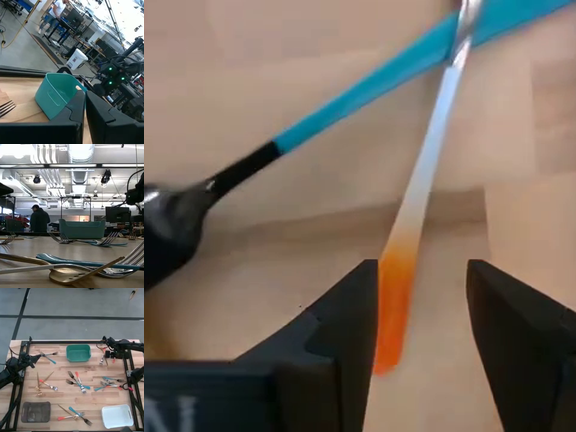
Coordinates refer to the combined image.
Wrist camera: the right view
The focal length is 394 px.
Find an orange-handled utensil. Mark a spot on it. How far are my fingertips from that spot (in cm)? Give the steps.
Where the fingertips would meet: pixel (432, 282), depth ≈ 10.9 cm
Orange-handled utensil: pixel (409, 228), depth ≈ 12.6 cm
Ahead = object depth - fingertip depth = 12.6 - 10.9 = 1.7 cm
Right of the fingertips ≈ -0.6 cm
Down from the fingertips ≈ -1.4 cm
Total distance = √(ahead² + right² + down²) = √(1.7² + (-0.6)² + (-1.4)²) = 2.3 cm
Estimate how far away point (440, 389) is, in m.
0.140
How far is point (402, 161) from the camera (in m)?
0.121
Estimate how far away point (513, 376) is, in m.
0.078
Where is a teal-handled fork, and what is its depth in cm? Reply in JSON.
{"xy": [194, 205], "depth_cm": 11.3}
